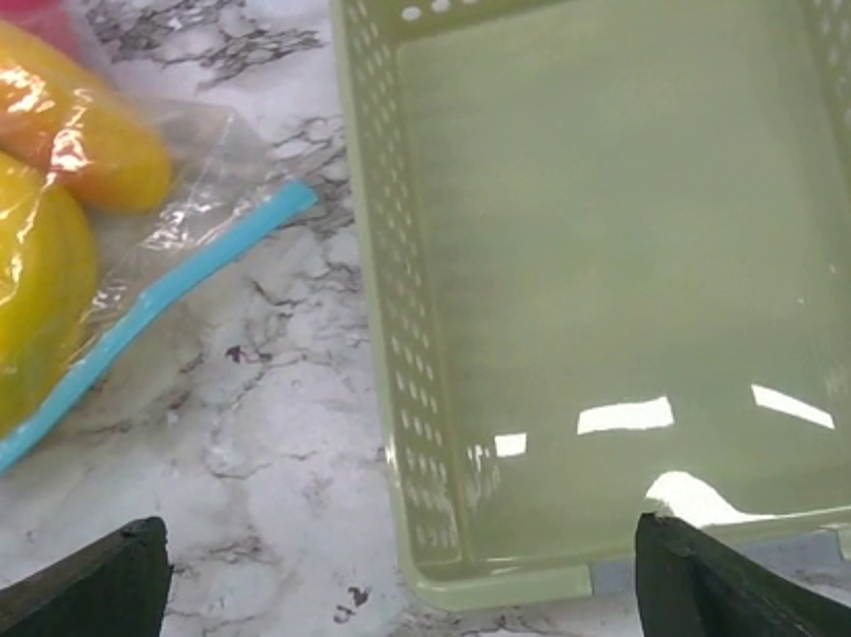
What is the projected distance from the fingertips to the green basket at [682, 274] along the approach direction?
20.9 centimeters.
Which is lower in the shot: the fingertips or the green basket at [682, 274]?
The fingertips.
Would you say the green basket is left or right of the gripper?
Right.
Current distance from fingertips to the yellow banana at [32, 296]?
27.5 centimeters.
